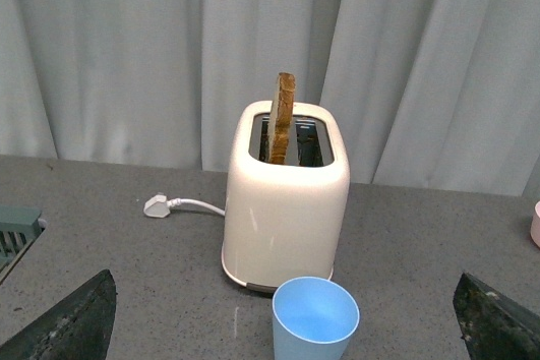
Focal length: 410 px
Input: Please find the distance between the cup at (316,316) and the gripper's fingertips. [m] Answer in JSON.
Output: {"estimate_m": 0.33}
